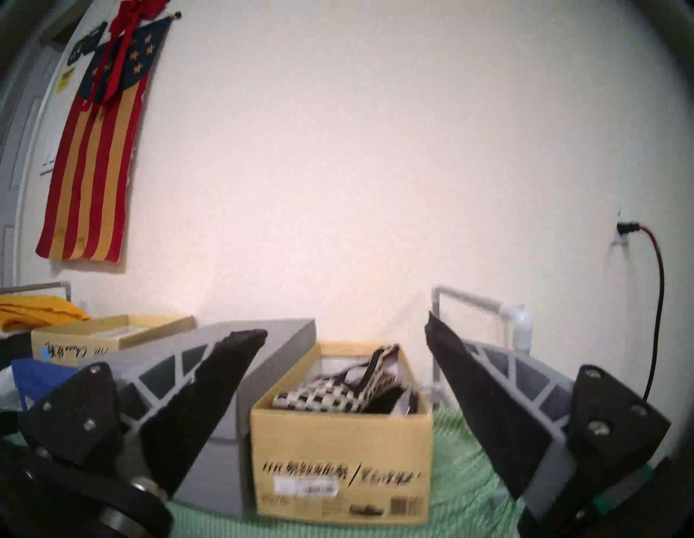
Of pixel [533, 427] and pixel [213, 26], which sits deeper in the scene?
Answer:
I'd go with pixel [213, 26].
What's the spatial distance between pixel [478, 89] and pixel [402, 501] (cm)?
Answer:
Straight line: 71.3 centimeters.
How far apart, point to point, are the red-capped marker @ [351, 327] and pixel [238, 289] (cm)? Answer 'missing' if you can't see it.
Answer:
missing
